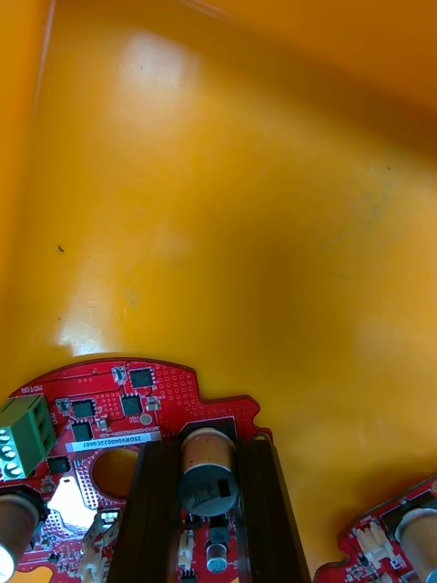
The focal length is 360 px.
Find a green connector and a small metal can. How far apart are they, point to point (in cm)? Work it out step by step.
Green connector: at (25, 435), depth ≈ 9.3 cm
Small metal can: at (207, 469), depth ≈ 8.8 cm
Gap across the image ≈ 4.8 cm
Depth gap = 9.3 - 8.8 = 0.5 cm
Straight-line distance = sqrt(gap across the image^2 + depth gap^2) = sqrt(4.8^2 + 0.5^2) = 4.8 cm
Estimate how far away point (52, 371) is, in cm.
10.1
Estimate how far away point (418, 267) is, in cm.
8.7
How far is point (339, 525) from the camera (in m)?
0.121
